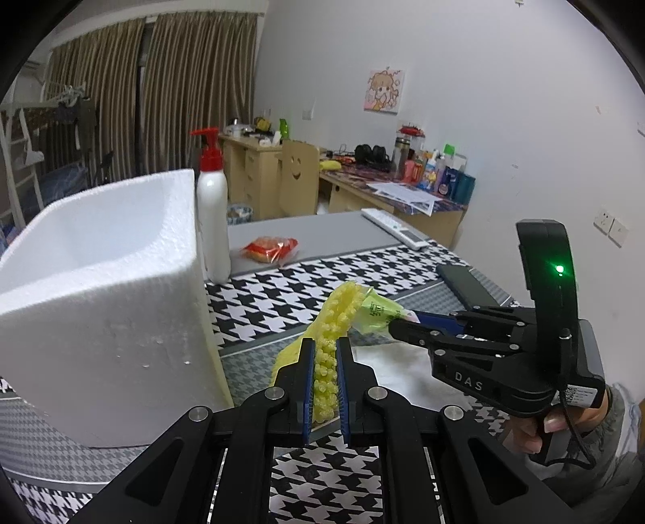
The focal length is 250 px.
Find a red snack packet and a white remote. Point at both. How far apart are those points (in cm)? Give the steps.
Red snack packet: at (265, 250), depth ≈ 36.3 cm
White remote: at (379, 217), depth ≈ 55.8 cm
Gap in the image plane ≈ 23.9 cm
Depth gap = 55.8 - 36.3 = 19.5 cm
Distance = sqrt(gap in the image plane^2 + depth gap^2) = sqrt(23.9^2 + 19.5^2) = 30.8 cm
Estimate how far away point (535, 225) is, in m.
0.088
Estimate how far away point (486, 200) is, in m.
0.941
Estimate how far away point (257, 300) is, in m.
0.303
